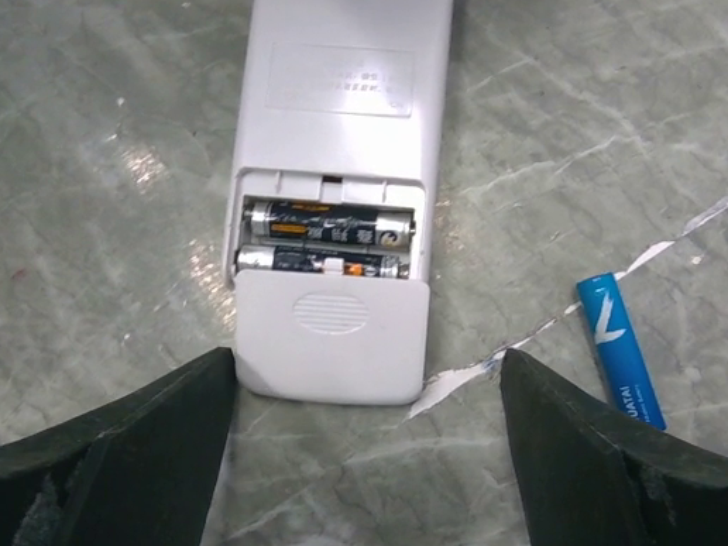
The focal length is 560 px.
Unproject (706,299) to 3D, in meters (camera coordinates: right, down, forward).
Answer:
(0.094, 0.007, 0.148)

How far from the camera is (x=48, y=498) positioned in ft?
0.230

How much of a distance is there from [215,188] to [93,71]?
0.054 m

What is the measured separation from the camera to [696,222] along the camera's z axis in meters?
0.151

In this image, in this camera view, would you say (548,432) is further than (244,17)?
No

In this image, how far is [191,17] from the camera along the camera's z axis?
17.3 cm

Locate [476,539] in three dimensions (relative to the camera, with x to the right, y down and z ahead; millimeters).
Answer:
(30, 71, 144)

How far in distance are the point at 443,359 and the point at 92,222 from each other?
110 mm

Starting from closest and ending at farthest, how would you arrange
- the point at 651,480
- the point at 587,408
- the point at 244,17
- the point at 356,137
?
the point at 651,480 < the point at 587,408 < the point at 356,137 < the point at 244,17

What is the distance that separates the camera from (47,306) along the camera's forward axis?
0.536ft

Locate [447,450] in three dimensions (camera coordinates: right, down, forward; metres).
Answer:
(0.023, 0.048, 0.148)

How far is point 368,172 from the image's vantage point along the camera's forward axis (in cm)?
14.2

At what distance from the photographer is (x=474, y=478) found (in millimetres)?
147

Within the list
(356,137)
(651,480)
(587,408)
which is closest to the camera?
(651,480)

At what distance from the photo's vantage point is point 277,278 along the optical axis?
142 mm

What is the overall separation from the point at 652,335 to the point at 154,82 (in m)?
0.162

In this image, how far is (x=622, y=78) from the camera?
15.9cm

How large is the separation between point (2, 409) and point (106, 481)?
101mm

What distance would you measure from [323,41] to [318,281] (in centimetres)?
6.3

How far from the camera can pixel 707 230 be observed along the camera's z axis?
151 mm

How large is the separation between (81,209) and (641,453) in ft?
0.521

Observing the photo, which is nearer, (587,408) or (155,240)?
(587,408)
